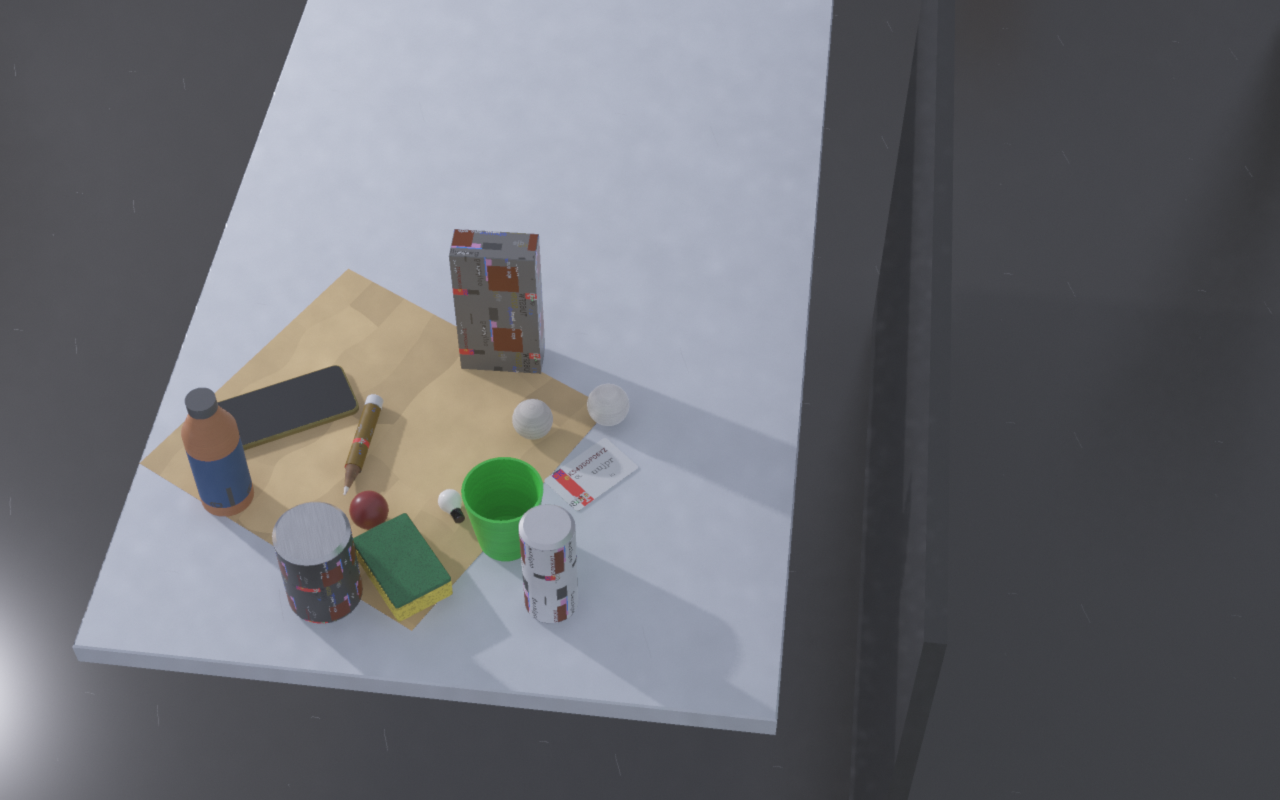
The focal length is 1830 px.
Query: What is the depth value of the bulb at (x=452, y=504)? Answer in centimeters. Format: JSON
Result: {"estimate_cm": 186}
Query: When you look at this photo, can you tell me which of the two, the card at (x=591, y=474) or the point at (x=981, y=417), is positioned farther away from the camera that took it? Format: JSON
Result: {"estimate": "point at (x=981, y=417)"}
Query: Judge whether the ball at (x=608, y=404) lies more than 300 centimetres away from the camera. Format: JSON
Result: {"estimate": false}
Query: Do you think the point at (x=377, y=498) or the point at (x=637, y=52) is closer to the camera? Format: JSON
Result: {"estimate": "point at (x=377, y=498)"}
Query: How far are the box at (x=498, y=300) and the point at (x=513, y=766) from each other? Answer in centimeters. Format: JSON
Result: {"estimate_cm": 77}
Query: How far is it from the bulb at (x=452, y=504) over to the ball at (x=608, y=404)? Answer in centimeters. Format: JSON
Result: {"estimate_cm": 20}
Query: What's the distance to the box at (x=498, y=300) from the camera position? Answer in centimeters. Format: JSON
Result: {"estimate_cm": 191}
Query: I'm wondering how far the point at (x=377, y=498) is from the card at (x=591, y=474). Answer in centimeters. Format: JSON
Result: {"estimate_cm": 22}
